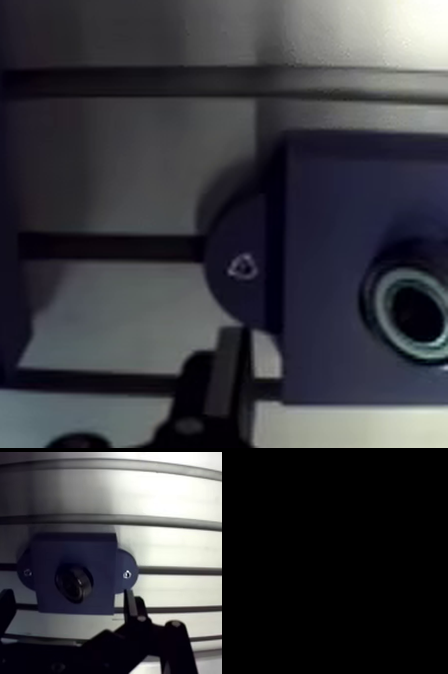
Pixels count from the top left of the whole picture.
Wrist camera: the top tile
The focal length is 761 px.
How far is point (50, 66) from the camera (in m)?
0.194
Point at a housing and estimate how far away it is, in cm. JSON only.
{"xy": [332, 204], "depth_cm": 18.8}
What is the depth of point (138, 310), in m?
0.230
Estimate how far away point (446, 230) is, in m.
0.192
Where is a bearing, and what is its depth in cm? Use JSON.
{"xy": [425, 307], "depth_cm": 19.5}
